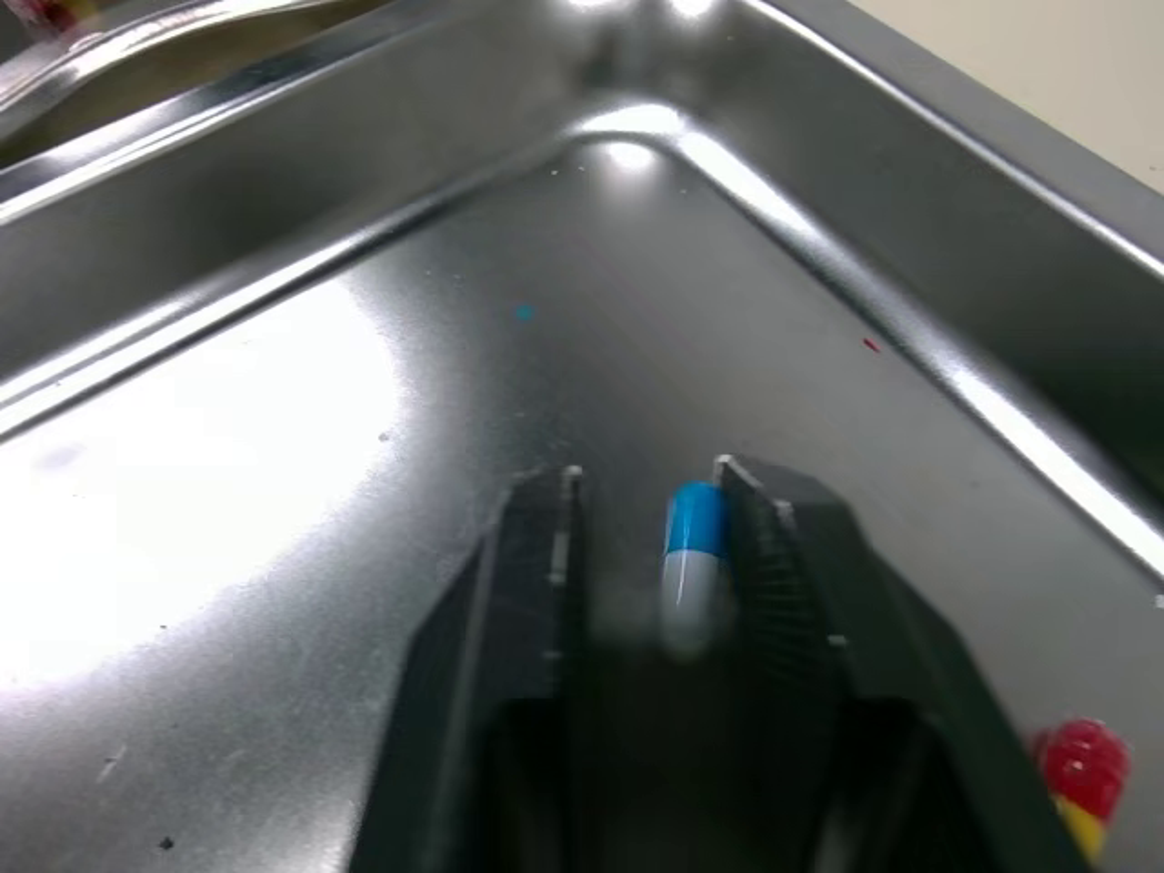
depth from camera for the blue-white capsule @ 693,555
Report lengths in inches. ~3.8 inches
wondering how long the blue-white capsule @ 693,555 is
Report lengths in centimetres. ~2.5 centimetres
